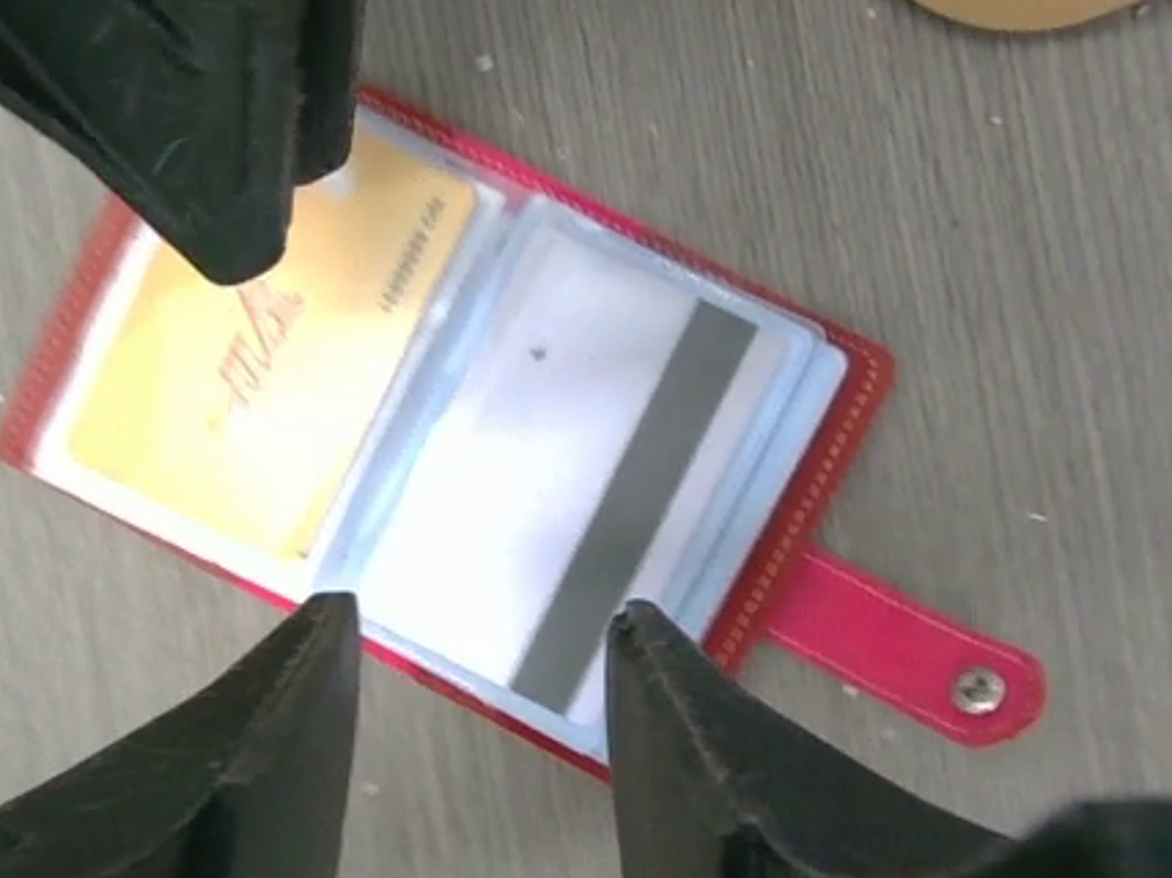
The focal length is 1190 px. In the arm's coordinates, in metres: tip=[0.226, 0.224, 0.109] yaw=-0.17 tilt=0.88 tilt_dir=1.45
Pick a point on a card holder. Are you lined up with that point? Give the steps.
Card holder: pixel (500, 423)
Where the gripper would land if lowered straight down: (508, 574)
Error right in the picture: about -0.001 m
Error up in the picture: about 0.030 m
Picture right, in the arm's axes = (cos(yaw), sin(yaw)) = (cos(-0.17), sin(-0.17)) = (0.986, -0.169)
Picture up, in the arm's axes = (-sin(yaw), cos(yaw)) = (0.169, 0.986)
Move = error right * picture right + error up * picture up = -0.001 * (0.986, -0.169) + 0.030 * (0.169, 0.986) = (0.004, 0.030) m
Goal = tip + move = (0.226, 0.224) + (0.004, 0.030) = (0.230, 0.254) m
Length of the move = sqrt(0.004^2 + 0.030^2) = 0.030 m
Lined up (within 0.02 m)? 0.030 >= 0.02, so no
